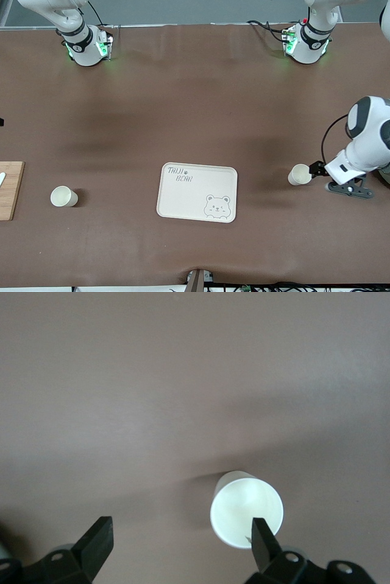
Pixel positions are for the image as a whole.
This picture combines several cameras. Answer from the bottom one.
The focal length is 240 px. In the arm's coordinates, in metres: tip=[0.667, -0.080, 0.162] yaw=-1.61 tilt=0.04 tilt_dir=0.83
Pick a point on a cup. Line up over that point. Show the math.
Cup: pixel (246, 512)
Spot straight below the gripper: (193, 477)
Offset right in the picture ≈ 0.073 m
Offset up in the picture ≈ -0.048 m
Picture right, in the arm's axes = (cos(yaw), sin(yaw)) = (cos(-1.61), sin(-1.61)) = (-0.039, -0.999)
Picture up, in the arm's axes = (-sin(yaw), cos(yaw)) = (0.999, -0.039)
Move = offset right × picture right + offset up × picture up = 0.073 × (-0.039, -0.999) + (-0.048) × (0.999, -0.039) = (-0.051, -0.071) m
New position = tip + move = (0.667, -0.080) + (-0.051, -0.071) = (0.616, -0.151) m
Distance to move = √((-0.051)² + (-0.071)²) = 0.087 m
Lined up before moving (within 0.02 m)? 0.087 ≥ 0.02, so no
